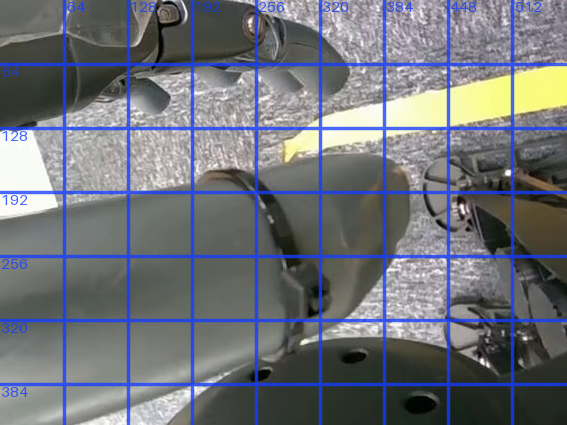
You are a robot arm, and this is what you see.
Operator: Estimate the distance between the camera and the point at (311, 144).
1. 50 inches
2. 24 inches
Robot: 2
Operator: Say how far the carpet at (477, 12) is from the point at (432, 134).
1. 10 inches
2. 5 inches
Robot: 2
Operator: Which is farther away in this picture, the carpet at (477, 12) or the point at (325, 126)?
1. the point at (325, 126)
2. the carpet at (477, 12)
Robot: 1
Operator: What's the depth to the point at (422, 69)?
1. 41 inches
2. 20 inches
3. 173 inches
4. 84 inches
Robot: 2
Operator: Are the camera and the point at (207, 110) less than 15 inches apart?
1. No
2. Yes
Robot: 1
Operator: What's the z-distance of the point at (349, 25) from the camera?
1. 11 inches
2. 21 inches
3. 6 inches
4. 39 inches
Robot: 2
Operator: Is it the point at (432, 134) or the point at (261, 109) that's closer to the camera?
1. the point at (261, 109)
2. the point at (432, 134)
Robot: 2
